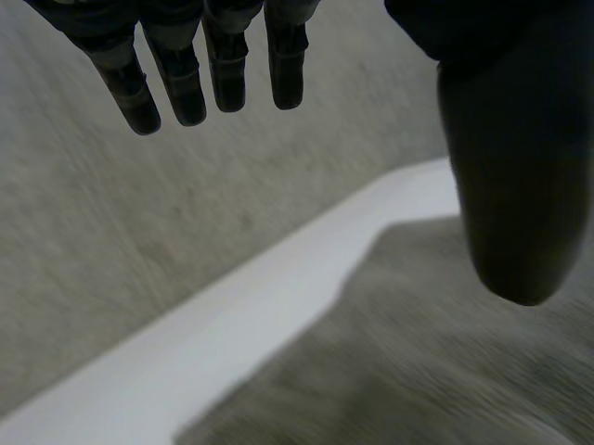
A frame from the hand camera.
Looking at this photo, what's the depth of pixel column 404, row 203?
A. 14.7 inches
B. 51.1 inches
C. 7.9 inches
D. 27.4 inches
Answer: D
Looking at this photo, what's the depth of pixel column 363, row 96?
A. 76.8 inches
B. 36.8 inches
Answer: B
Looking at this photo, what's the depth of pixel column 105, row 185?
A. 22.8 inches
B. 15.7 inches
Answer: A
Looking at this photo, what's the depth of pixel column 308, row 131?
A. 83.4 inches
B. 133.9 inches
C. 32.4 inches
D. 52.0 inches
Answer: C
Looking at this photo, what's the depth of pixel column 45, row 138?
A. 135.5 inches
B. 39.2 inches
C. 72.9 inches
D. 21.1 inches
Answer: D
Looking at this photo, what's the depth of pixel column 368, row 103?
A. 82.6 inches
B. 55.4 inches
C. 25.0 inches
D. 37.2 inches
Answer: D
